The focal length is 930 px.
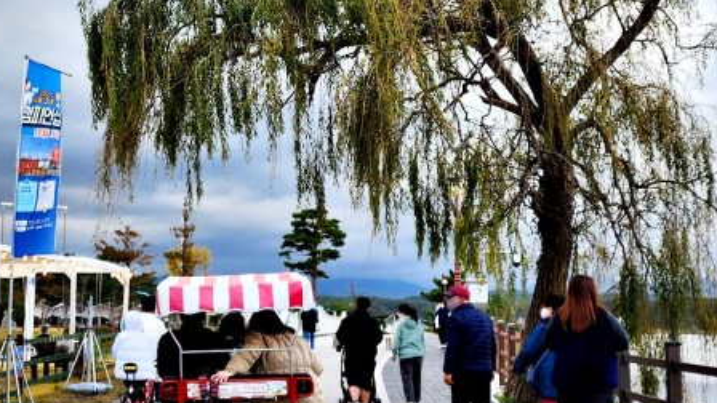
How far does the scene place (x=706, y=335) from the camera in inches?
478

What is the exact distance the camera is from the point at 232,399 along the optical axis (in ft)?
23.3

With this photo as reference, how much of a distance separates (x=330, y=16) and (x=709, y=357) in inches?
245

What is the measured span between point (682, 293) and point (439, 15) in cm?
452

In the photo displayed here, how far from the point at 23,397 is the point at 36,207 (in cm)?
405

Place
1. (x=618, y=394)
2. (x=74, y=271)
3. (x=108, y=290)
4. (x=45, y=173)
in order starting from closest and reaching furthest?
(x=618, y=394)
(x=45, y=173)
(x=74, y=271)
(x=108, y=290)

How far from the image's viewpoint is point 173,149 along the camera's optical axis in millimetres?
12269

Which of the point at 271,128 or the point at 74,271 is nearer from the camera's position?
the point at 271,128

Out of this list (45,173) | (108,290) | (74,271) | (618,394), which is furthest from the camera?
(108,290)

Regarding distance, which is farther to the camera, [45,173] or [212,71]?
[45,173]

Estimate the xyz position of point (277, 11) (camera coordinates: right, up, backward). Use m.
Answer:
(-1.04, 2.40, -11.80)

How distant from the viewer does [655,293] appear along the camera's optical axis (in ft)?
40.5

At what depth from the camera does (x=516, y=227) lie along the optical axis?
1232 centimetres

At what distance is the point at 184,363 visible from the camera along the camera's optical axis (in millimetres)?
7756

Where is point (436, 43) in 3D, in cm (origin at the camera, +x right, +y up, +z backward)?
(91, 191, -1163)

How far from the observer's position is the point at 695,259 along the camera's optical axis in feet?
39.9

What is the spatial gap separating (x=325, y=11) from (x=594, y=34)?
365cm

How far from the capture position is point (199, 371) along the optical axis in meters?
7.76

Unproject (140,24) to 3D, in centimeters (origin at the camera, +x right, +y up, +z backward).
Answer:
(-293, 238, -1224)

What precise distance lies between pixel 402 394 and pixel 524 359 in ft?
31.8

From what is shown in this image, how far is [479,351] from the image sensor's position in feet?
35.4

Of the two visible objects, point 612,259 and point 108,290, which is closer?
point 612,259

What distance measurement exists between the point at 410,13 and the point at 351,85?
1.08 metres
